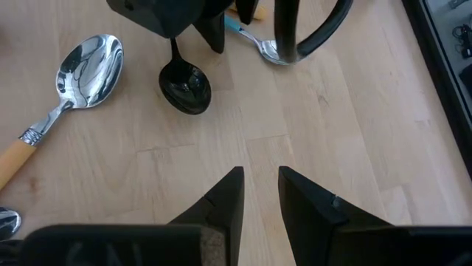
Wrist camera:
Nudge the black-bowled spoon at (184, 83) a little leftward in the picture: are the orange handle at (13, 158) and the black-bowled spoon at (184, 83) then closer together or further apart? Return JSON.
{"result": "closer together"}
A crop window is centered on the black-bowled spoon at (184, 83). To re-center it on the orange handle, which way should it slide, right or left? Return JSON.
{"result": "left"}
With columns numbered from the left edge, is the column shift that would bring the silver spoon at (10, 219) to the centre negative or positive? Return JSON.
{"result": "positive"}
